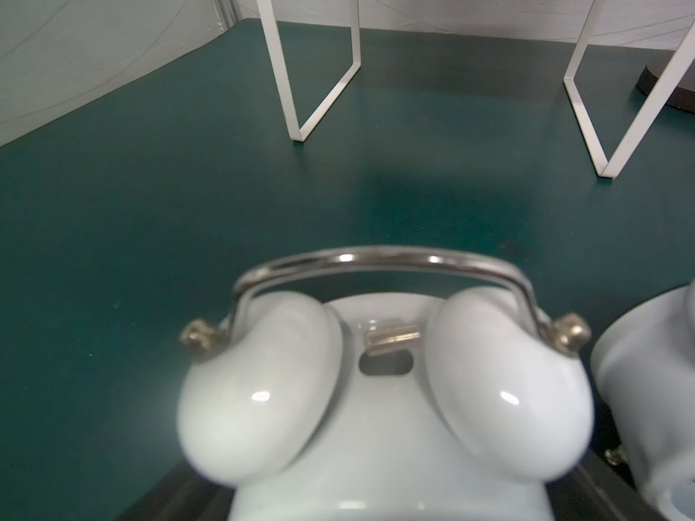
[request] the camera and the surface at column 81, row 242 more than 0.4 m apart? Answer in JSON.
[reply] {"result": false}
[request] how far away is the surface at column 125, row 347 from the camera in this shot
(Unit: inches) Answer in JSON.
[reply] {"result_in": 7.3}
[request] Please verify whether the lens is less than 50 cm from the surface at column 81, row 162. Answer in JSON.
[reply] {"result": true}
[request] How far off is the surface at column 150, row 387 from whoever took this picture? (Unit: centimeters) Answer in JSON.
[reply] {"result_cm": 16.9}
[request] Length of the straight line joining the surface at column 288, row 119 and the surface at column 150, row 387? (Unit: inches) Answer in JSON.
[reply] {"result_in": 9.4}
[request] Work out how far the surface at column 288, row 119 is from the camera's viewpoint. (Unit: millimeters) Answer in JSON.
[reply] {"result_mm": 301}
